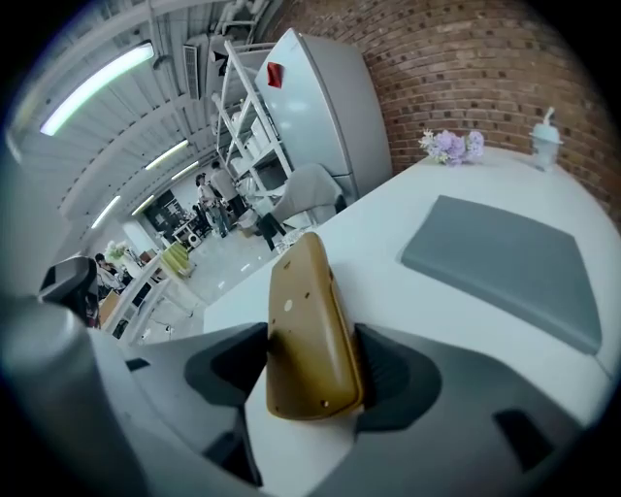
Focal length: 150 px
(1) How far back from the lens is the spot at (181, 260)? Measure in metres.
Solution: 2.42
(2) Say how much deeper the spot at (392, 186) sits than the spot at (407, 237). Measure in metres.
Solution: 0.13
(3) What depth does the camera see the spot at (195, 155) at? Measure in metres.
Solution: 3.84
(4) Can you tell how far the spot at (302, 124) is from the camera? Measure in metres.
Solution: 0.73
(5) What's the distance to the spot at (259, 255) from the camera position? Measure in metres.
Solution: 2.03
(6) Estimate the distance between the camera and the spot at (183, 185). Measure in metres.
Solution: 3.90
